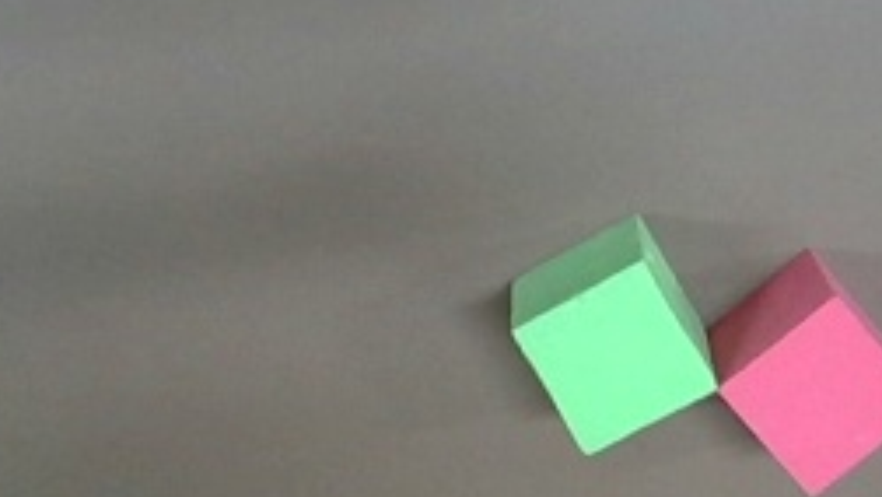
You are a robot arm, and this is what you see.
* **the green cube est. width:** 6.4 cm
